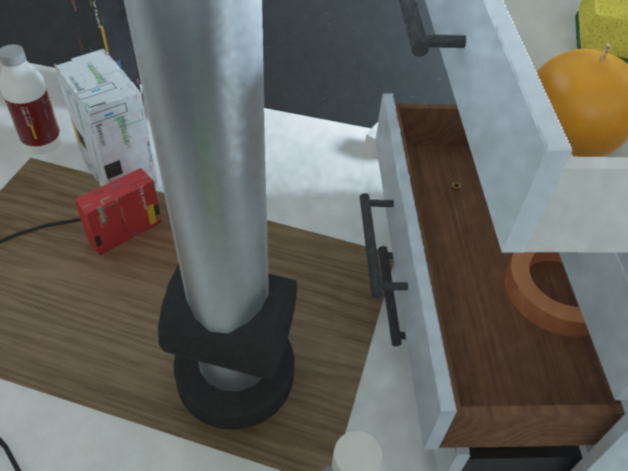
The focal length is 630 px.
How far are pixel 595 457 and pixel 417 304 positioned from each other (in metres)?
0.19

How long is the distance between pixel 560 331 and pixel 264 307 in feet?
0.96

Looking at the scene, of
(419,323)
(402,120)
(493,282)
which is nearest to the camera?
(419,323)

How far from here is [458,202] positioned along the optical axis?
728mm

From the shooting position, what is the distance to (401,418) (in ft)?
2.16

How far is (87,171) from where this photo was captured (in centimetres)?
87.2

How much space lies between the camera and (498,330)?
2.019ft

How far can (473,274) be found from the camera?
660 mm

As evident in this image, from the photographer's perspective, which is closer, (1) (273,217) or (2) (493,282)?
(2) (493,282)

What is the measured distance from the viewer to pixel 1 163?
2.864 feet

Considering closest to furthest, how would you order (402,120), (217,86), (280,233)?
(217,86) → (402,120) → (280,233)

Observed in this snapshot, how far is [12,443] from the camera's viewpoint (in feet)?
2.03

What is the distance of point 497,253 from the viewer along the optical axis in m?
0.68

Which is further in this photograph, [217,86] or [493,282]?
[493,282]

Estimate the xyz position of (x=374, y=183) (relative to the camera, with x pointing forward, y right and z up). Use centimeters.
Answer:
(88.7, 8.6, 7.3)

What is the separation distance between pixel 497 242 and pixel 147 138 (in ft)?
1.44

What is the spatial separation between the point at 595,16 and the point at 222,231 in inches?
11.73

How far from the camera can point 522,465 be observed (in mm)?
577

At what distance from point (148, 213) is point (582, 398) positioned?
1.731 feet

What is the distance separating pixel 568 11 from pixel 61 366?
0.59m

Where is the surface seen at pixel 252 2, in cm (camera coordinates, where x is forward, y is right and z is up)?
(32.3, -3.2, 11.9)

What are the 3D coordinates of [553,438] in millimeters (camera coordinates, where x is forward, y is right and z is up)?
(532, 202, -171)

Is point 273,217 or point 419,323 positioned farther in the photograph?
point 273,217
